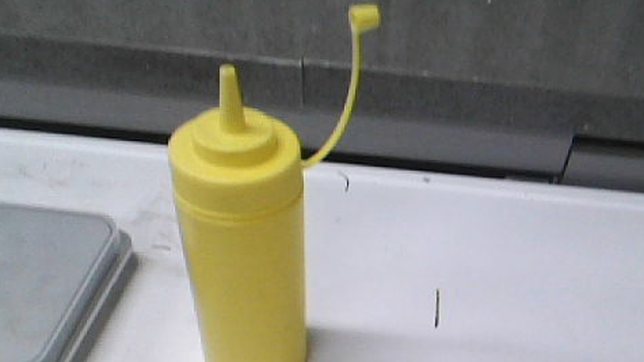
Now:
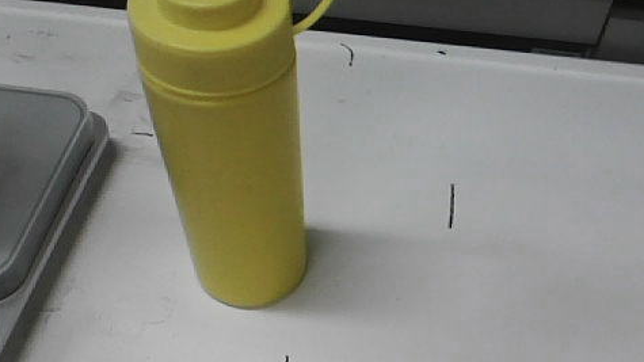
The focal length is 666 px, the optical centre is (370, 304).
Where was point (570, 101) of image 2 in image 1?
[538, 220]
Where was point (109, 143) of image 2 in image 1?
[132, 255]
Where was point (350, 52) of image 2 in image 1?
[346, 179]
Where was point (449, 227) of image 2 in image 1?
[435, 326]
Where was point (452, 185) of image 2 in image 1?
[437, 290]
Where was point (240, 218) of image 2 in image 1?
[250, 317]
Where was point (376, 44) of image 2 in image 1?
[368, 172]
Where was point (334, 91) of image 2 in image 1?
[331, 211]
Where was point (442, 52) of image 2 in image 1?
[427, 179]
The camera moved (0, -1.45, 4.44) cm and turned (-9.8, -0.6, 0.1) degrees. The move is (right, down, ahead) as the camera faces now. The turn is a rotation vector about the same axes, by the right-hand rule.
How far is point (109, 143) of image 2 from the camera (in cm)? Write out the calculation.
Same point in image 1: (132, 255)
Lens distortion: small
With the camera's turn undone = (132, 255) rotated by (9.8, 0.6, -0.1) degrees = (133, 139)
Disparity in x = 133 - 109 = 24 px
Pixels from centre = 133 - 370 = -237 px
Depth = (focal length · move right - pixels from centre · move ahead) / disparity = (666 · 0 - (-237) · 4.44) / 24 = (0 - (-1052.28)) / 24 = 1052.28 / 24 = 43.8 cm
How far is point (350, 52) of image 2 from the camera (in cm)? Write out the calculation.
Same point in image 1: (346, 179)
Lens distortion: small
With the camera's turn undone = (346, 179) rotated by (9.8, 0.6, -0.1) degrees = (352, 56)
Disparity in y = 56 - 52 = 4 px, too small to triangulate
Estimated depth ≈ 50.7 cm
